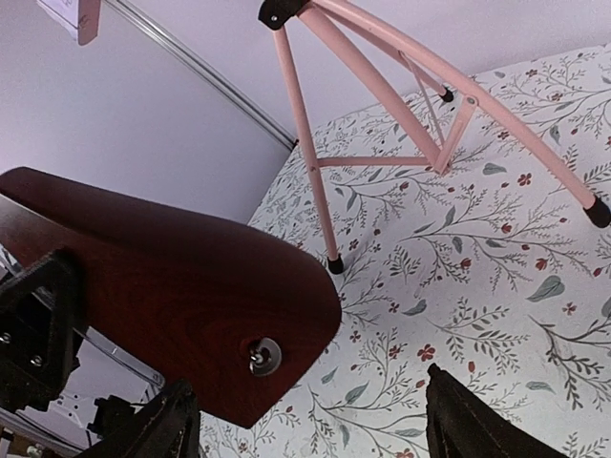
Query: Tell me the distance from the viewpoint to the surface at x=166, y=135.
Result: 72.7 centimetres
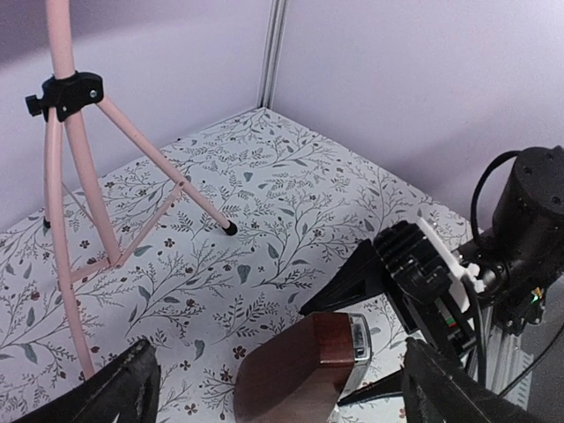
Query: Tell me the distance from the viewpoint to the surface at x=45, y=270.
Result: 35.5 centimetres
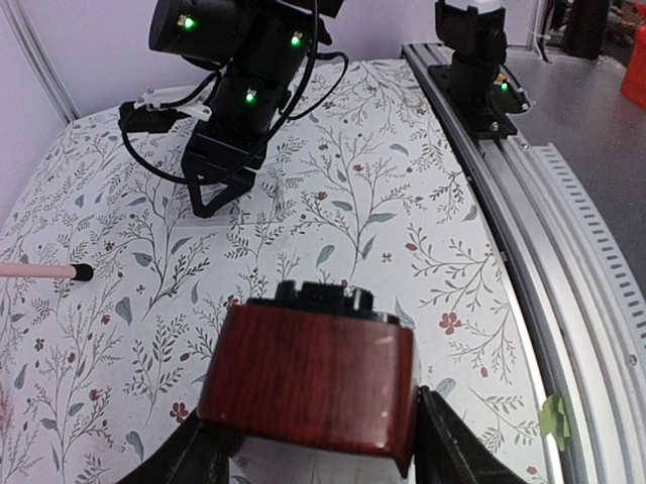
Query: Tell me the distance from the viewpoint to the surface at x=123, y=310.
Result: 29.5 centimetres
